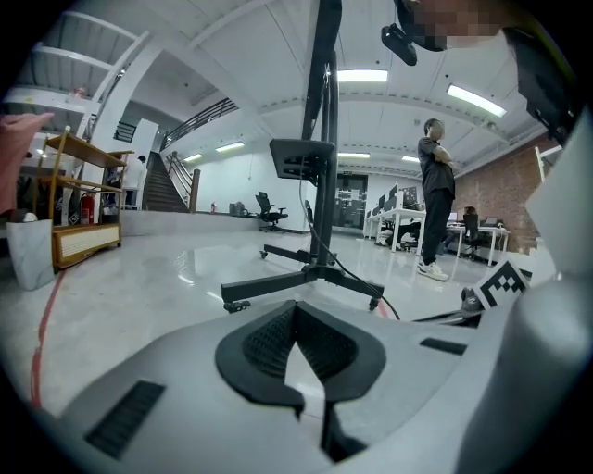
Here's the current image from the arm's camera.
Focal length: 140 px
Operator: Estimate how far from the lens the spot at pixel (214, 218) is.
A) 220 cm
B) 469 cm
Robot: A
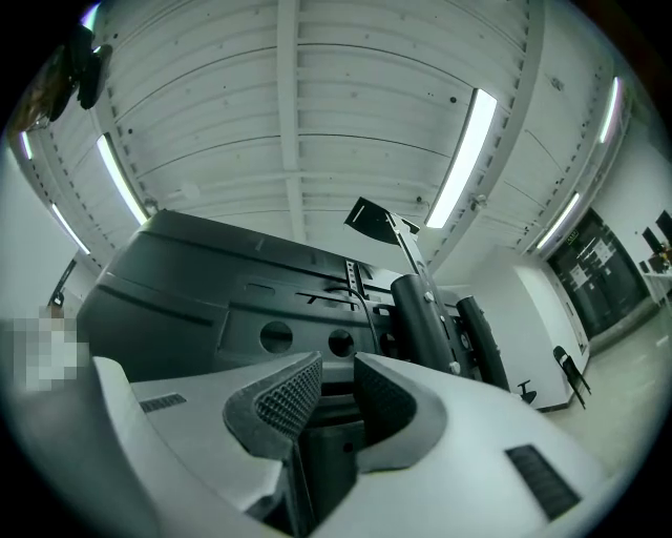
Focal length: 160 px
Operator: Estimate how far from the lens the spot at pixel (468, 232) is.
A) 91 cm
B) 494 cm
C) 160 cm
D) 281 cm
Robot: C
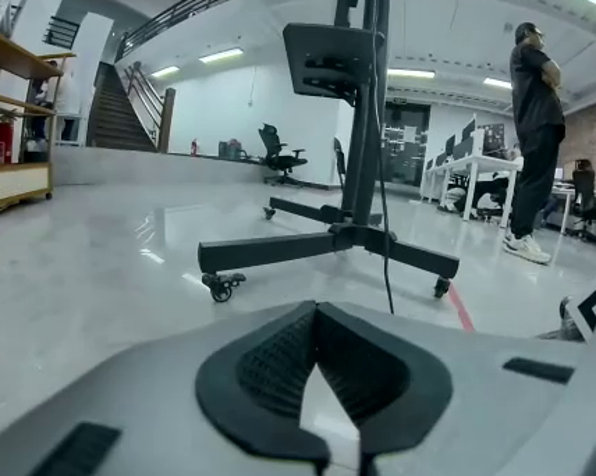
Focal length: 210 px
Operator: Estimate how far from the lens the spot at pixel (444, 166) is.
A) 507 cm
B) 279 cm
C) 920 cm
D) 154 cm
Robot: B
